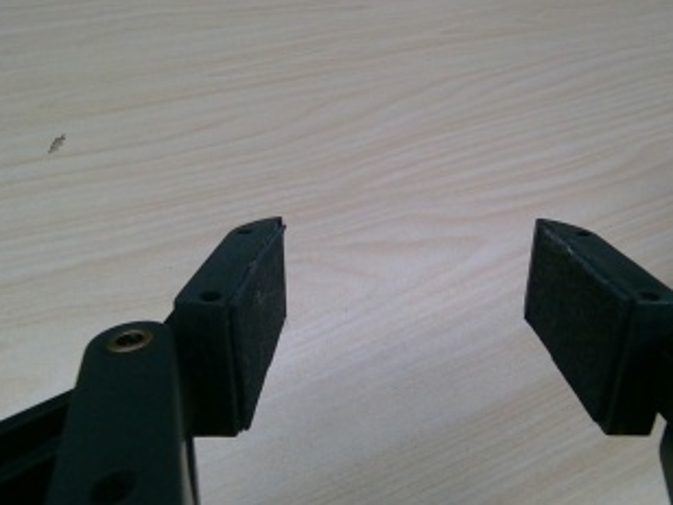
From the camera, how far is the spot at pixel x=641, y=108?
30.9 centimetres

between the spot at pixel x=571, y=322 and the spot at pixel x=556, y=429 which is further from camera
the spot at pixel x=556, y=429

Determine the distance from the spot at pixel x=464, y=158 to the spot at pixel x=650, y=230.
10.8 centimetres

